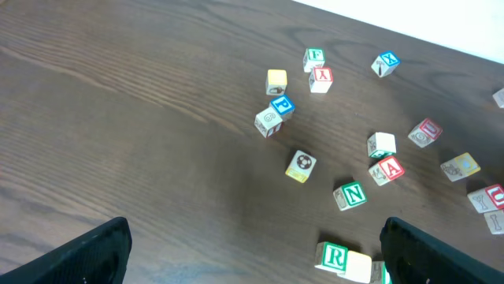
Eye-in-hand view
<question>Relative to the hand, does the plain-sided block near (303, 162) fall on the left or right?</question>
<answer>right</answer>
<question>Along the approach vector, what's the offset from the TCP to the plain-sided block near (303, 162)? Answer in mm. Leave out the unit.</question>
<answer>238</answer>
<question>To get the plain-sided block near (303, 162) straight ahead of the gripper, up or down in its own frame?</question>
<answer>down</answer>
